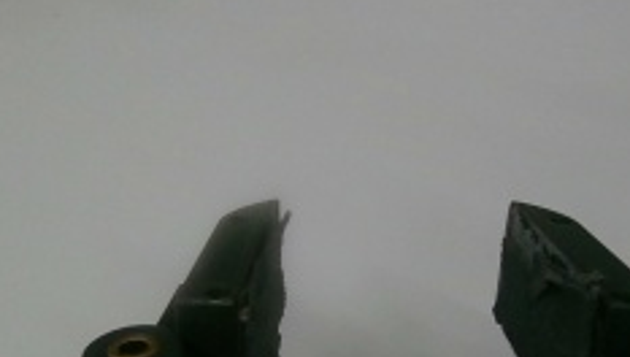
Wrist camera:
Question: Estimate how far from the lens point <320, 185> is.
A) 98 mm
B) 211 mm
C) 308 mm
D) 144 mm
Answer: B)

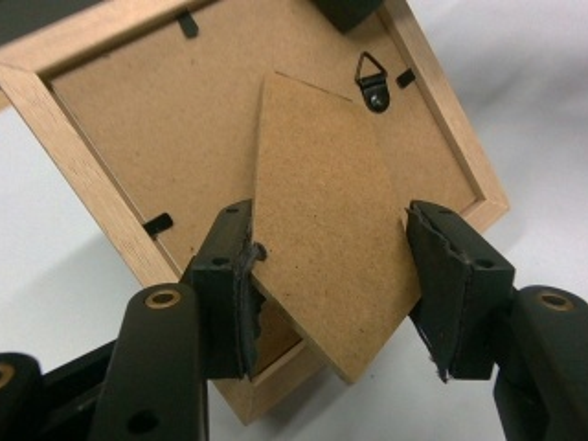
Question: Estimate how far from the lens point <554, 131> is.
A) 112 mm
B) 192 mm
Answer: B)

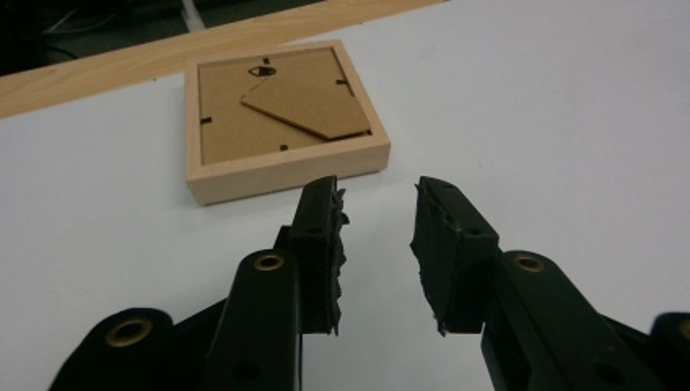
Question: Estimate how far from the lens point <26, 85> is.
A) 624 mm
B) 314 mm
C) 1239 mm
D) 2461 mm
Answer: B)

